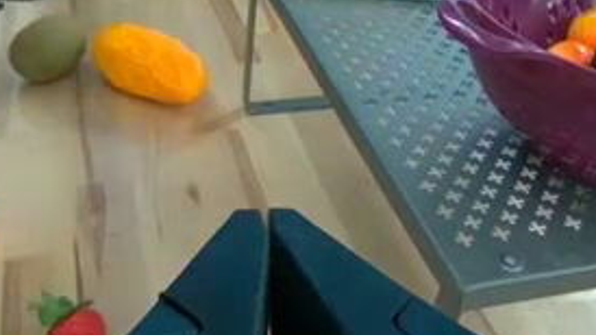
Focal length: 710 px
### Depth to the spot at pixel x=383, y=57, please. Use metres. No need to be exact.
~0.39 metres

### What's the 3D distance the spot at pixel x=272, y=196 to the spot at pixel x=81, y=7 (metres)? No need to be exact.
~0.34 metres

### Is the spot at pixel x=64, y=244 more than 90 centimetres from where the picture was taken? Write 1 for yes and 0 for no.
0

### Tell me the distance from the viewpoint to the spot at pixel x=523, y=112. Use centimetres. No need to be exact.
~28 centimetres

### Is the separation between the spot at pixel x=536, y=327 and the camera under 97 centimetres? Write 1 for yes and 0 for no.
1

